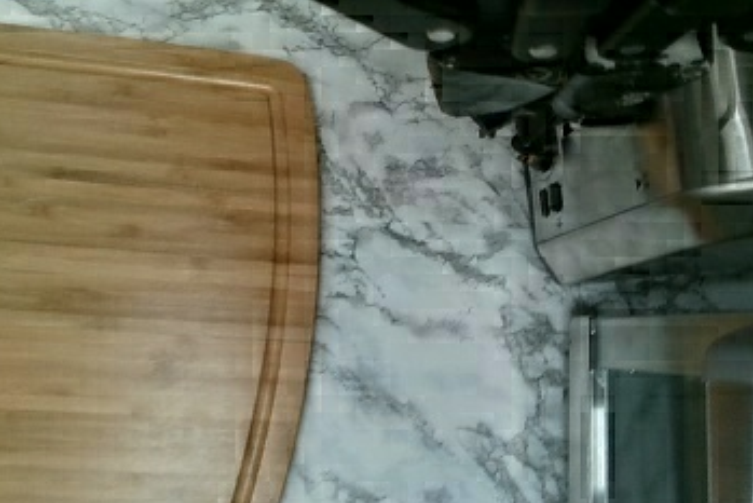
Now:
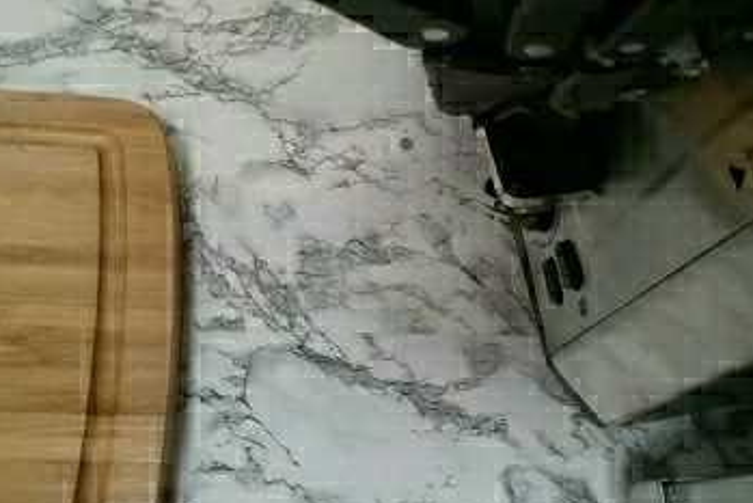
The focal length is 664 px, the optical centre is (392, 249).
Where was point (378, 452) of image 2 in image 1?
[431, 292]
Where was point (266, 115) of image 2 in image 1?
[365, 67]
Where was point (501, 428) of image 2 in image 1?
[502, 282]
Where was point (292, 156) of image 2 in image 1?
[381, 99]
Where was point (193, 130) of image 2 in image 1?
[316, 76]
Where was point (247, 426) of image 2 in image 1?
[355, 273]
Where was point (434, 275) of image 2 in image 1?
[470, 186]
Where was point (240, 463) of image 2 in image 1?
[352, 293]
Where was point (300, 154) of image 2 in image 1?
[387, 97]
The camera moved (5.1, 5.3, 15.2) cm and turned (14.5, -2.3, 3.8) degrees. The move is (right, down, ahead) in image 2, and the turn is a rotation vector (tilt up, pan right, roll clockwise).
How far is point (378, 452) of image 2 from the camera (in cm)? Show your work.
Same point in image 1: (431, 292)
Lens distortion: small
Corrected for the turn = (431, 292) rotated by (-14.5, 2.3, -3.8) degrees = (469, 464)
Parallax in x = 469 - 378 = 91 px
Pixels from centre = 469 - 392 = 77 px
Depth = (focal length * move right - pixels from centre * move ahead) / parallax = (664 * 5.1 - 77 * 15.2) / 91 = (3386.4 - 1170.4) / 91 = 2216 / 91 = 24.4 cm
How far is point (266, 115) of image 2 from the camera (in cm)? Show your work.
Same point in image 1: (365, 67)
Lens distortion: small
Corrected for the turn = (365, 67) rotated by (-14.5, 2.3, -3.8) degrees = (386, 241)
Parallax in y = 241 - 115 = 126 px
Pixels from centre = 241 - 249 = -8 px
Depth = (focal length * move down - pixels from centre * move ahead) / parallax = (664 * 5.3 - (-8) * 15.2) / 126 = (3519.2 - (-121.6)) / 126 = 3640.8 / 126 = 28.9 cm
